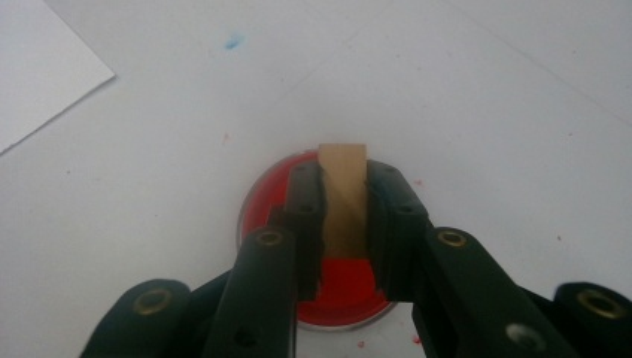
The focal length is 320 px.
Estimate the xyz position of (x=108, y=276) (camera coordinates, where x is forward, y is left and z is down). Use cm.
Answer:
(14.3, 9.2, 4.3)

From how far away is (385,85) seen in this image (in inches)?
7.16

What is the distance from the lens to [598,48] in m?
0.20

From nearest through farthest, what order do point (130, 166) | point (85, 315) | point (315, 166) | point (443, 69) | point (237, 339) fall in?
1. point (237, 339)
2. point (315, 166)
3. point (85, 315)
4. point (130, 166)
5. point (443, 69)

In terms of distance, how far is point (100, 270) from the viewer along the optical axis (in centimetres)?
14.3

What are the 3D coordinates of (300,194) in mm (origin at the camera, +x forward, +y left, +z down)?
(88, 4, 4)

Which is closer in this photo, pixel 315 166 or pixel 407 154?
pixel 315 166

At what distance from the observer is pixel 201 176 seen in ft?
0.52

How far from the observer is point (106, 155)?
160 millimetres

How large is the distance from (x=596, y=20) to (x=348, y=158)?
221 millimetres

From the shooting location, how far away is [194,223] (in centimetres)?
15.2

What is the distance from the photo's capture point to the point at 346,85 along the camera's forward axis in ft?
0.59

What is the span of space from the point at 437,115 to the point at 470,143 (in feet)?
0.08

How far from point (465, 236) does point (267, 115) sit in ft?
0.41

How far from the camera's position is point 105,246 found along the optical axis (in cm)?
14.6

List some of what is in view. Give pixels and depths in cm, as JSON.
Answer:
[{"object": "tan wooden stamp block", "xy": [343, 196], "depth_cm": 10.0}]

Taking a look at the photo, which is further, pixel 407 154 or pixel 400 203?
pixel 407 154

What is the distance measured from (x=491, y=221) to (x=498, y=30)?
123 mm
